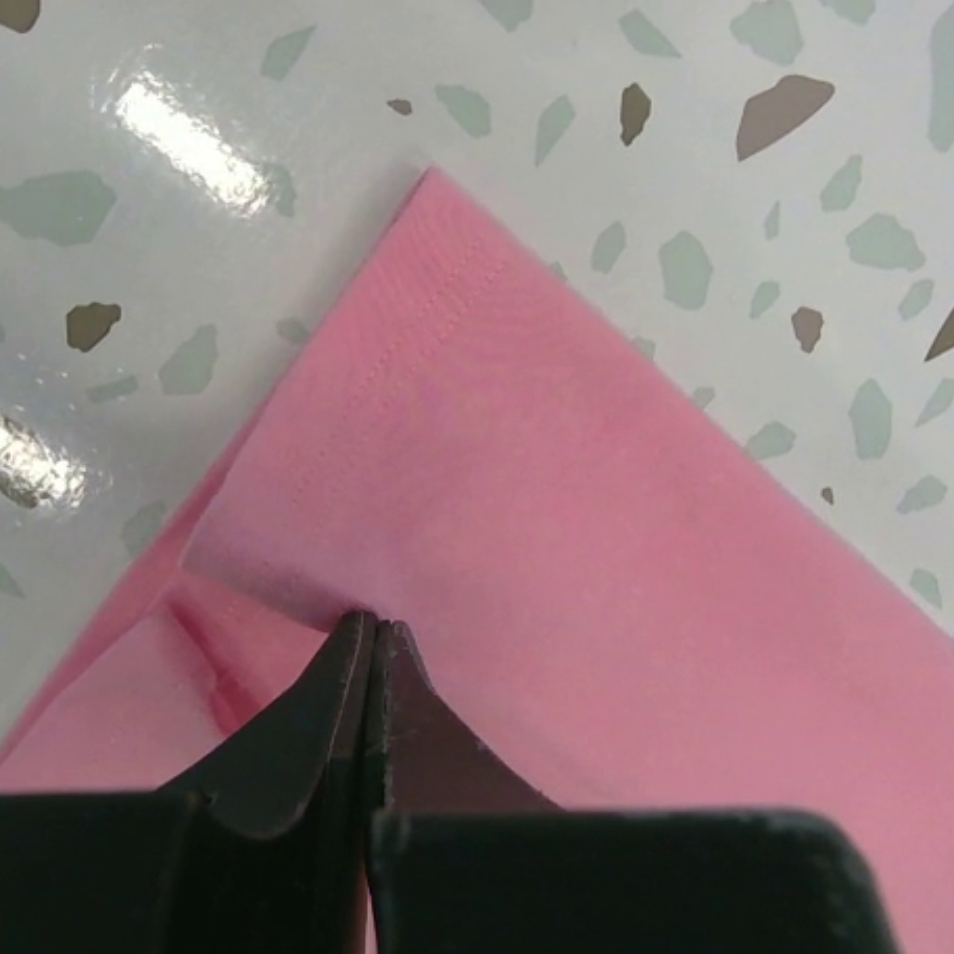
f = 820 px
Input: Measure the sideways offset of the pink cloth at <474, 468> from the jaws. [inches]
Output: Seen from the wrist camera, the pink cloth at <474, 468> is offset from the fingertips by 0.8 in right.
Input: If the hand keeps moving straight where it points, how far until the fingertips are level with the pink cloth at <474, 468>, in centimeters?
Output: In the gripper's forward direction, the gap from the tips to the pink cloth at <474, 468> measures 5.0 cm.
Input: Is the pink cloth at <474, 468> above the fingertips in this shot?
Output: Yes.
